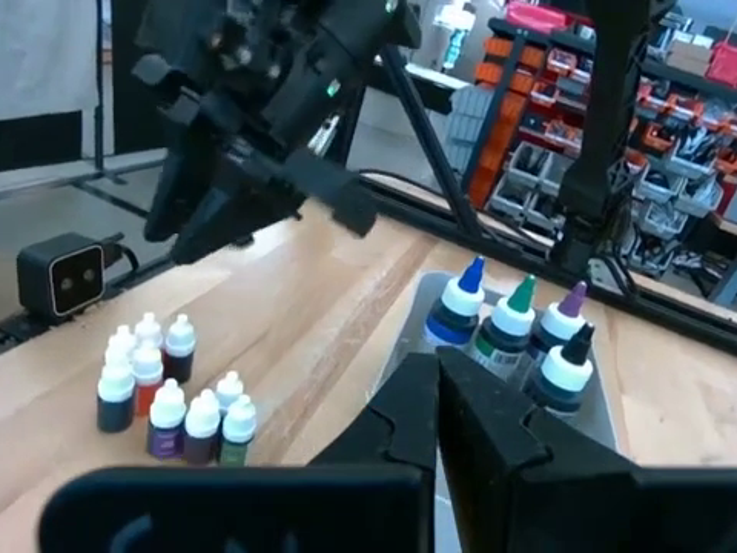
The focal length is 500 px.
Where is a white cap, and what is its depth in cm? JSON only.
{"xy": [241, 413], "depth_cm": 26.8}
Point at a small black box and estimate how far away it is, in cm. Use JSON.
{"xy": [57, 263], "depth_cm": 32.3}
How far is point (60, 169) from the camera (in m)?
2.302
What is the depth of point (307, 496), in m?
0.035
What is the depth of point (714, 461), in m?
0.421
